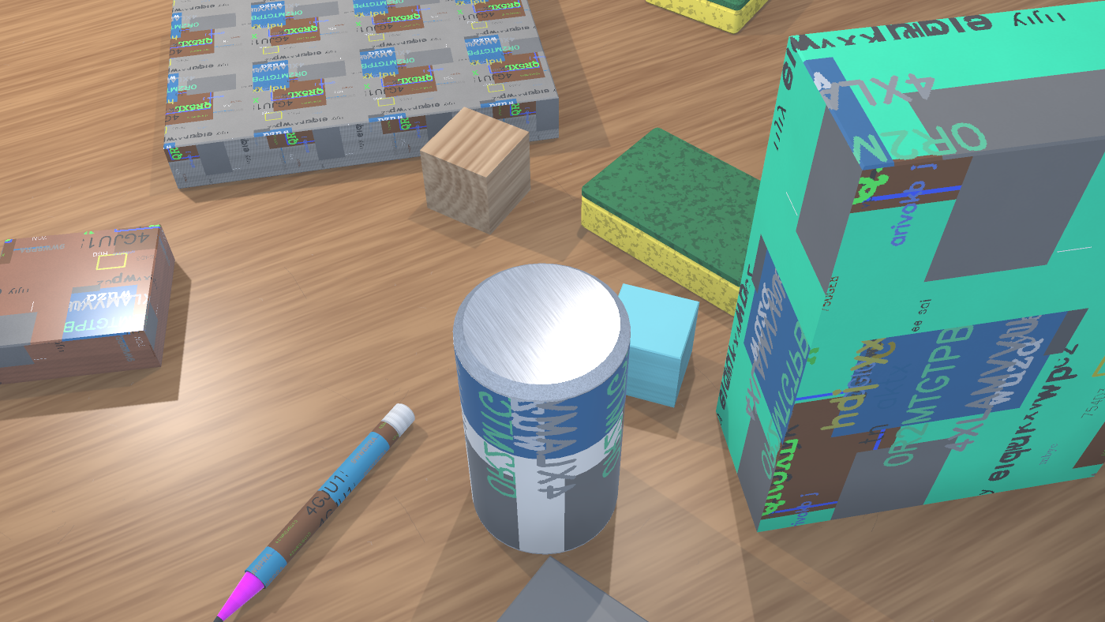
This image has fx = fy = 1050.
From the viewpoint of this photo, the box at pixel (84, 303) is fifty-two centimetres away.
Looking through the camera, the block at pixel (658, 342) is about forty-nine centimetres away.
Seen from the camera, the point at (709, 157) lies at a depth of fifty-eight centimetres.
